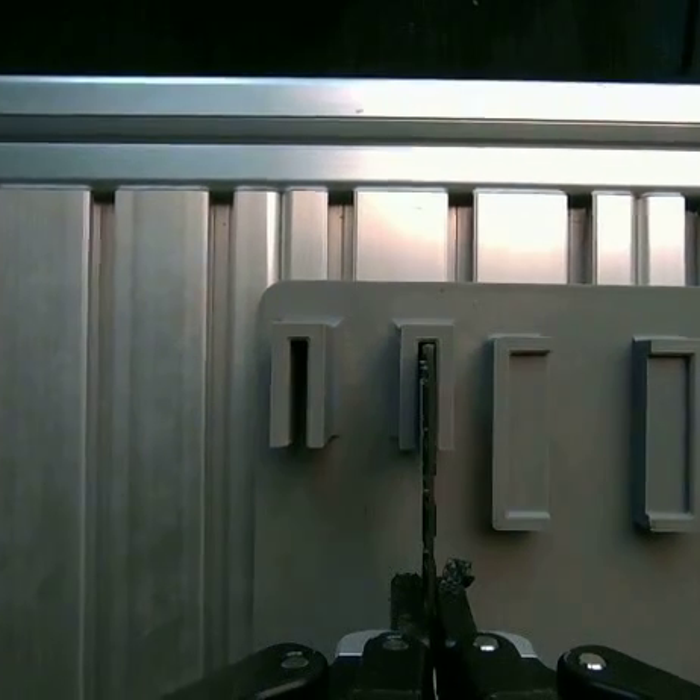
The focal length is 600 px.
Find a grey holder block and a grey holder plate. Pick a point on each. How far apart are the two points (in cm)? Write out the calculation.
Grey holder block: at (668, 370), depth ≈ 18.3 cm
Grey holder plate: at (655, 465), depth ≈ 18.3 cm
Offset in the image plane ≈ 3.0 cm
Depth offset = 18.3 − 18.3 = 0.0 cm
Distance = √(offset in the image plane² + depth offset²) = √(3.0² + 0.0²) = 3.0 cm
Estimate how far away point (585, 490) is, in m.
0.191
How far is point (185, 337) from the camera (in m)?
0.195
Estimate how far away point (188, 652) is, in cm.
19.4
